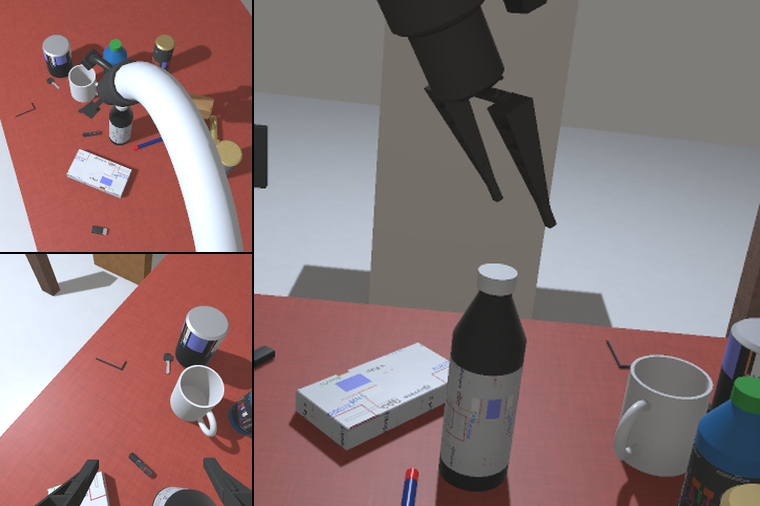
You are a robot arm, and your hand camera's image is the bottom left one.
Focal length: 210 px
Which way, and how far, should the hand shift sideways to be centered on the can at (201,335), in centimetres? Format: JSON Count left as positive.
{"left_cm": -8.0}

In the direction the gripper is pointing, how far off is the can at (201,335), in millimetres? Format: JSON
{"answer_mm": 188}

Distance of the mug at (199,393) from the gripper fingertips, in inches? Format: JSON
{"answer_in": 10.7}

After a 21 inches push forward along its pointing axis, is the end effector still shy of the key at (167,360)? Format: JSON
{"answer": false}

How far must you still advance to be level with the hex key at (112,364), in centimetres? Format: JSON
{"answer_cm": 27.2}

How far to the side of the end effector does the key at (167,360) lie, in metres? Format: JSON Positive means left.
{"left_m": -0.034}

